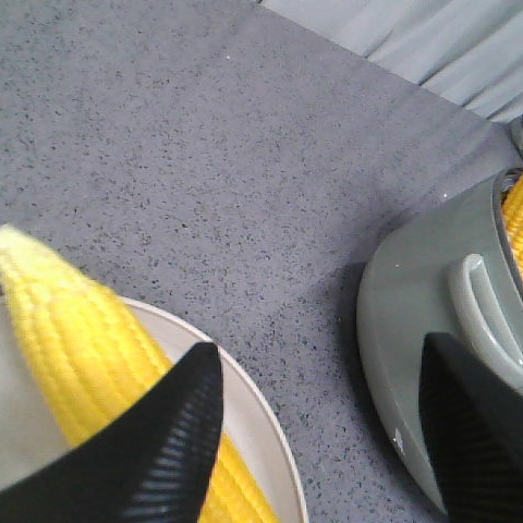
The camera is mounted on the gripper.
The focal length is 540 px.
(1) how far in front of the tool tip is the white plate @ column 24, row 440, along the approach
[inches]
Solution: 2.7
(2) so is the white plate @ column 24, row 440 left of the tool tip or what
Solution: yes
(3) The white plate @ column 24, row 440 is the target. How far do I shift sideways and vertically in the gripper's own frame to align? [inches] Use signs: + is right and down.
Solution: -4.5, 3.1
